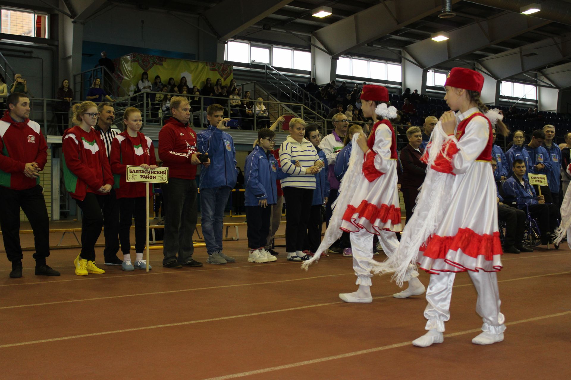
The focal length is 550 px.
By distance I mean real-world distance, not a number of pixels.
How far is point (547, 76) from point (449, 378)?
31870 mm

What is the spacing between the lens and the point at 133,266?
661 cm

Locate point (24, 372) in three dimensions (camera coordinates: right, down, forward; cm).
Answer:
(-138, 97, 294)

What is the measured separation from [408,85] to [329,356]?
25.2 meters

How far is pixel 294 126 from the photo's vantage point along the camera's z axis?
24.3ft

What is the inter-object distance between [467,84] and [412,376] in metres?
1.86

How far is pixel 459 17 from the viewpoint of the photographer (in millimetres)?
23375

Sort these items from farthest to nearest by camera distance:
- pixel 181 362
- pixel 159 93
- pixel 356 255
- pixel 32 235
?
pixel 159 93
pixel 32 235
pixel 356 255
pixel 181 362

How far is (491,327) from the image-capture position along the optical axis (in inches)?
135

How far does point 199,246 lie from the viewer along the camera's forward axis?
926 cm

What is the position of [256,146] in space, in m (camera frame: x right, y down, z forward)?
(-0.40, -0.61, 7.66)

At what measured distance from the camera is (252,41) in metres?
23.3

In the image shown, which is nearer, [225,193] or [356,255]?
[356,255]

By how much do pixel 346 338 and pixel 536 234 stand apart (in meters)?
6.52

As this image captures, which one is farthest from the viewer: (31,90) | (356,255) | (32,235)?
(31,90)

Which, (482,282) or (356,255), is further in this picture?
(356,255)

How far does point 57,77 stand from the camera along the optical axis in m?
18.2

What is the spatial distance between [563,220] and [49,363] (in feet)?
19.0

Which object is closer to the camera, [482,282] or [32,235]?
[482,282]

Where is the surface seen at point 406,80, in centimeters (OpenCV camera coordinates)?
(586, -535, 2691)

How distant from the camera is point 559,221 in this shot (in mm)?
9320

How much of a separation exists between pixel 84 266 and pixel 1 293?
1.22 meters

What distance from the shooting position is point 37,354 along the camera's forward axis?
10.7ft
